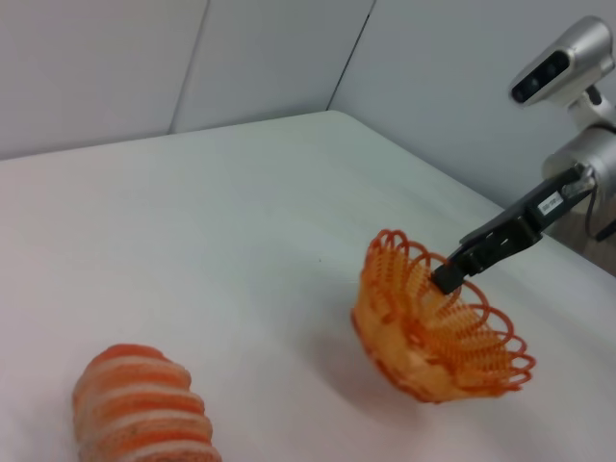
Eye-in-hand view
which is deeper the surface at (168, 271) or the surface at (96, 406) surface at (168, 271)
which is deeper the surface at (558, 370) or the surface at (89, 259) surface at (558, 370)
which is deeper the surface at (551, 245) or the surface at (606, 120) surface at (551, 245)
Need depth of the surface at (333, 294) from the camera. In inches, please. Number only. 19.2
